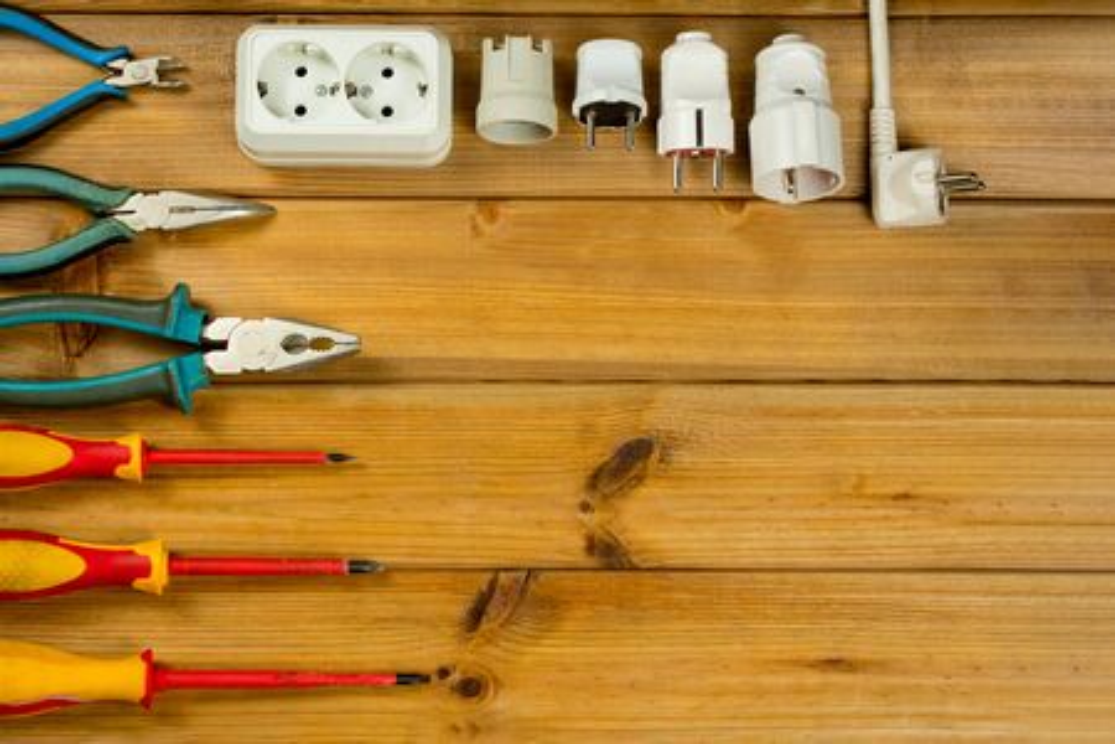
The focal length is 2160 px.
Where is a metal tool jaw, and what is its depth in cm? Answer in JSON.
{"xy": [184, 209], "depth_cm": 115.4}
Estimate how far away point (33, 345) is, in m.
1.161
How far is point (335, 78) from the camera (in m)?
1.158
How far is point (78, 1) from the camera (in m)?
1.185
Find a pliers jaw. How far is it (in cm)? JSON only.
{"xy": [273, 345], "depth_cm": 113.4}
